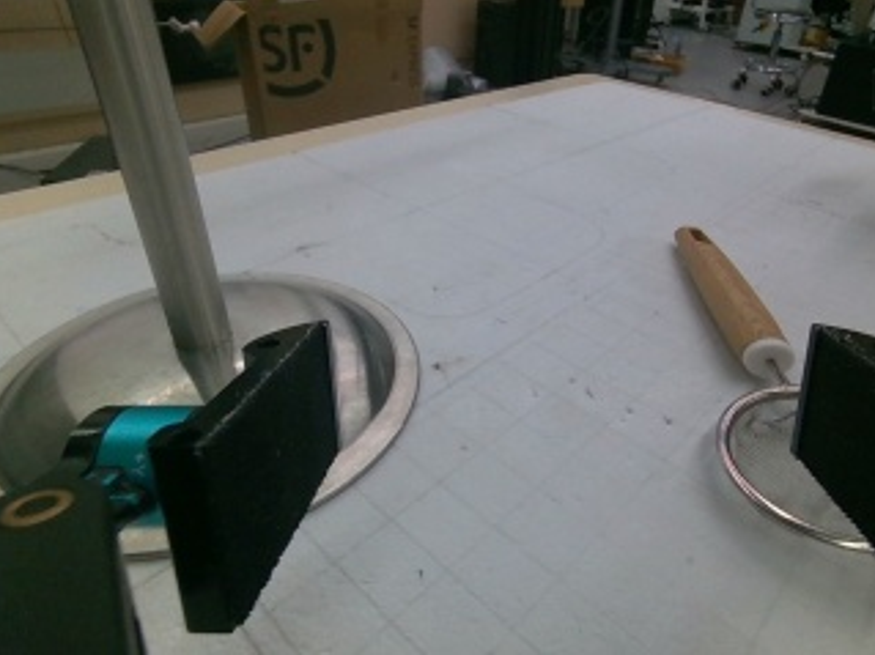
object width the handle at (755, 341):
0.9in.
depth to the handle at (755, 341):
9.1in.
